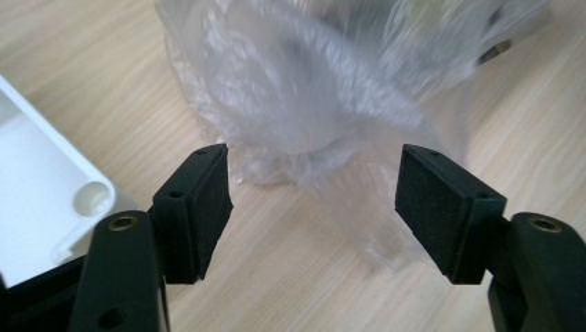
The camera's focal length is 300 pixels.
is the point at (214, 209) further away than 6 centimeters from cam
Yep.
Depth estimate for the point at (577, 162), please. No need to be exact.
23 centimeters.
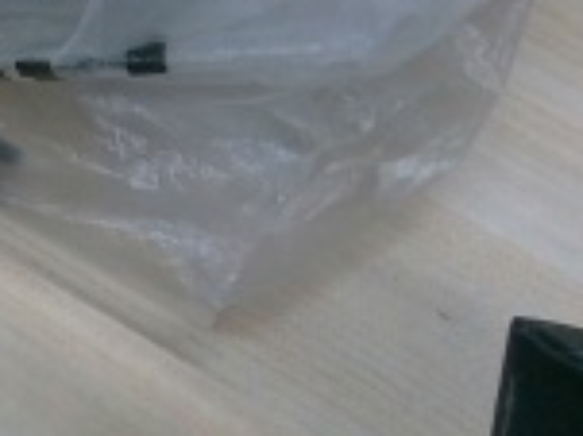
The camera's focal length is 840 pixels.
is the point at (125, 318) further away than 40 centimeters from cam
Nope.
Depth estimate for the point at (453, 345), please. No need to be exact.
15 centimeters.
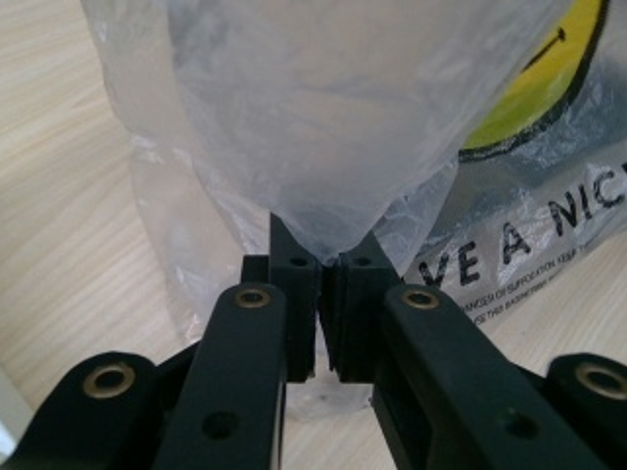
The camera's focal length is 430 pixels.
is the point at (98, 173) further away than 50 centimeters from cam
Nope.
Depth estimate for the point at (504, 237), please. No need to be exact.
17 centimeters.
